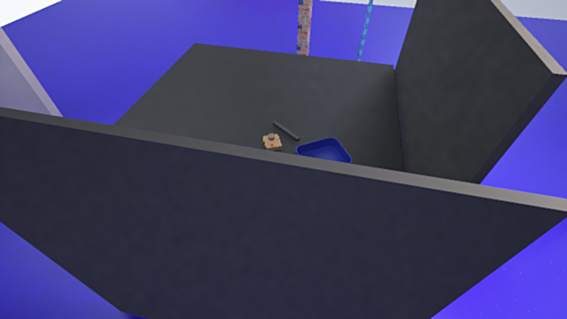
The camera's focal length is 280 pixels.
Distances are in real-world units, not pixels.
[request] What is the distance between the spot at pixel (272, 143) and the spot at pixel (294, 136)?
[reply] Approx. 97 mm.
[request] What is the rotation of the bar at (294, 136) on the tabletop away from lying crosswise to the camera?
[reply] Approx. 47°.
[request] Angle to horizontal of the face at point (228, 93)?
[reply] Approx. 0°.
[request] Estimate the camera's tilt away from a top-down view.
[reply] Approx. 44°.
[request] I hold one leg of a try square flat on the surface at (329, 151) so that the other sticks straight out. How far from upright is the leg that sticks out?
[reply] Approx. 0°.
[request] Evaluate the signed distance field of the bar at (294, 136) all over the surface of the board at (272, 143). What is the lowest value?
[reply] Approx. 38 mm.
